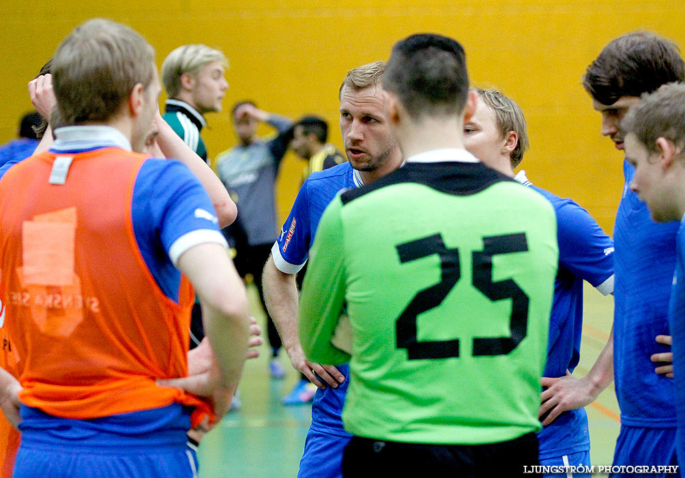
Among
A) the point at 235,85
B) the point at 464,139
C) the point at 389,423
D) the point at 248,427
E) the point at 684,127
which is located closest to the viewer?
the point at 389,423

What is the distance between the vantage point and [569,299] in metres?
4.52

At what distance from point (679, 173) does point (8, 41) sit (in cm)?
1837

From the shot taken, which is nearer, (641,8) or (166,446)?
(166,446)

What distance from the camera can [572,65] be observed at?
21172 millimetres

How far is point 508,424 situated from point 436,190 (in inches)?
20.1

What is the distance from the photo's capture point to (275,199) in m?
13.9

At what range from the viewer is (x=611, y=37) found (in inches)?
822

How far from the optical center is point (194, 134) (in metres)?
8.73

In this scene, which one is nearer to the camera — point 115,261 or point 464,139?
point 115,261

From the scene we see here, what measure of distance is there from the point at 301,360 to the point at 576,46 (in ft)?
54.6

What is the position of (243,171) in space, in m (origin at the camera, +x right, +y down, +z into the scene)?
(-0.96, -0.66, 13.95)

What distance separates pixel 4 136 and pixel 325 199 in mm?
16853

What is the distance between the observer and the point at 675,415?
13.1ft

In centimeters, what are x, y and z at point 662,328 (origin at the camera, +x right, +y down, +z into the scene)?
(89, 25, 400)

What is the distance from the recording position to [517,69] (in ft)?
69.6

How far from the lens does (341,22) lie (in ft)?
68.9

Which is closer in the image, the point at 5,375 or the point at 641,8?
the point at 5,375

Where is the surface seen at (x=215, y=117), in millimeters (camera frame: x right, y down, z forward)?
(-1861, -1781, 21062)

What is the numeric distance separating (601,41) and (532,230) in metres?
18.4

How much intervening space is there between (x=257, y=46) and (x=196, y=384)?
1808 centimetres

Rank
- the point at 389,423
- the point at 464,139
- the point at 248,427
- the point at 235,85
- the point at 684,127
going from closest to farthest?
the point at 389,423
the point at 684,127
the point at 464,139
the point at 248,427
the point at 235,85

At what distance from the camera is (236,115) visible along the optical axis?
14539mm
